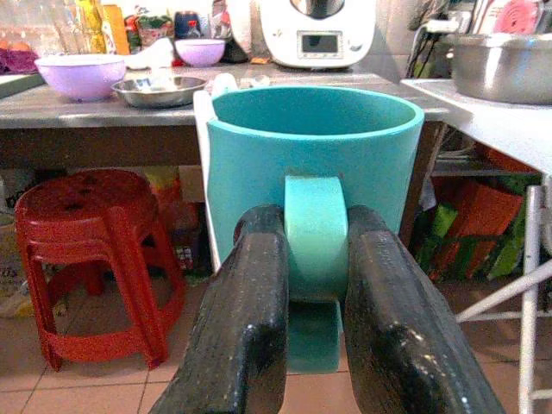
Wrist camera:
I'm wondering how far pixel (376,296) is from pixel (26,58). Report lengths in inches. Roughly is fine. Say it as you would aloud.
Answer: Thirty-eight inches.
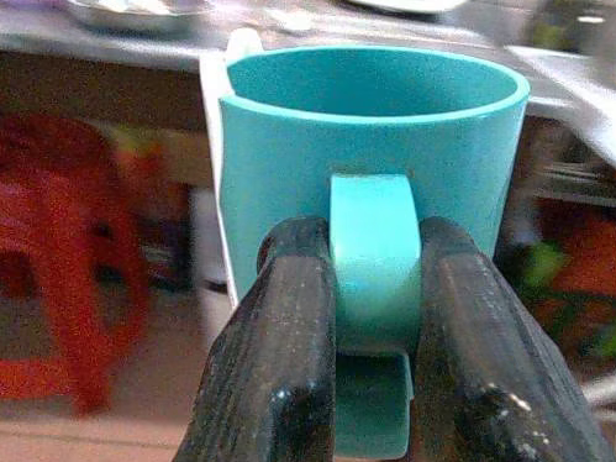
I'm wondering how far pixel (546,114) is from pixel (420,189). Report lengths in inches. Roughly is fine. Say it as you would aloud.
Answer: Twenty inches.
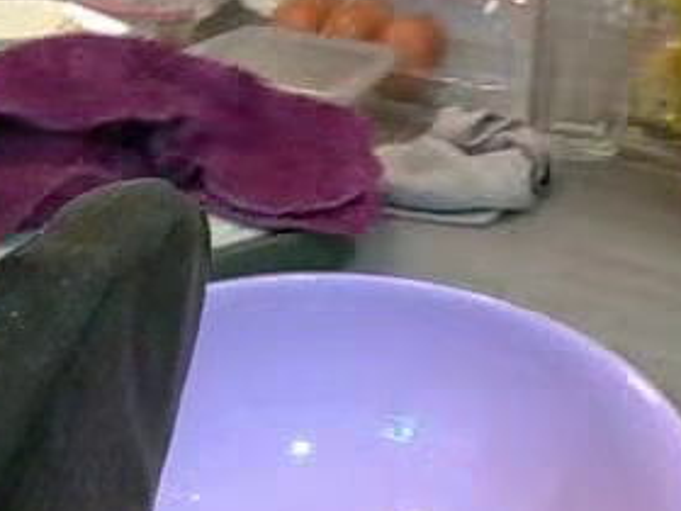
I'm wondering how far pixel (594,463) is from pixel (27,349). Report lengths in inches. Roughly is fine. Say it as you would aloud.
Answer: Eight inches.
